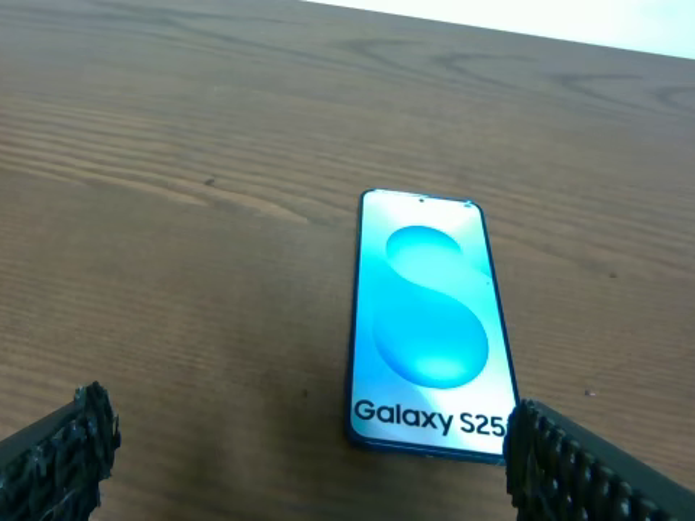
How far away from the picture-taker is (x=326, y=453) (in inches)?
7.44

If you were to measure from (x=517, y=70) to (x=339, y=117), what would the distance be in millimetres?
201

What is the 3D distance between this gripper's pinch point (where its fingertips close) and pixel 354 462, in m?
0.106

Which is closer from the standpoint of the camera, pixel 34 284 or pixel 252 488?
pixel 252 488

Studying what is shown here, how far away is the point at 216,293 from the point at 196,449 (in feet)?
0.256

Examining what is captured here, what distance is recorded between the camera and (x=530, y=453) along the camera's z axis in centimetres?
9.1

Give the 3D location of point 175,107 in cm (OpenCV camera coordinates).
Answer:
(-12.8, -11.3, 33.9)

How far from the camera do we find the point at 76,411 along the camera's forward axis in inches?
3.28

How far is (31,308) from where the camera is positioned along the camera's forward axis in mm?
212

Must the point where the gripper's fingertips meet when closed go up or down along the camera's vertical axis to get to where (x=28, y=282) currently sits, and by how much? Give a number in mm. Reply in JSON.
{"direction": "up", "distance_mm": 23}

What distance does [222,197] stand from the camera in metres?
0.281

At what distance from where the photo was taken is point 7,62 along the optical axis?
35.3 cm

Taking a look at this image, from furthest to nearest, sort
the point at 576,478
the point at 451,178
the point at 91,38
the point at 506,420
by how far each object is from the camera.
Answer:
the point at 91,38, the point at 451,178, the point at 506,420, the point at 576,478

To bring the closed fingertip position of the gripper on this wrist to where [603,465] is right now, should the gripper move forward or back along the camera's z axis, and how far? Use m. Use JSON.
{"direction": "back", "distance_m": 0.023}

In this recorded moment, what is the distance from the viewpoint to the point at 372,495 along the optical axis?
0.181 meters

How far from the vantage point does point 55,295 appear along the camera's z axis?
218mm

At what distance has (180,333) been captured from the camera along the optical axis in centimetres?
21.5

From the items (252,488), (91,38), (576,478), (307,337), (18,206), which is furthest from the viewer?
(91,38)

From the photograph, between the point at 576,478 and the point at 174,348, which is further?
the point at 174,348

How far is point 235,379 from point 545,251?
19.5 centimetres

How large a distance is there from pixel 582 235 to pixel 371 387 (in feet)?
0.600

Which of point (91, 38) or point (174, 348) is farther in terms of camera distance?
point (91, 38)

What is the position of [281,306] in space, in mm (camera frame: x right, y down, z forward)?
(-33, 23, 234)

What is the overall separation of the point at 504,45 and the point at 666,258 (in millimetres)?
288

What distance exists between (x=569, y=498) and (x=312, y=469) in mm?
122

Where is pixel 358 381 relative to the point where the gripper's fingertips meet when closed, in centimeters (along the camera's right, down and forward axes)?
(1.3, 1.8, 10.9)

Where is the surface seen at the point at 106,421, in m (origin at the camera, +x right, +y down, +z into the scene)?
(-0.052, 0.035, 0.097)
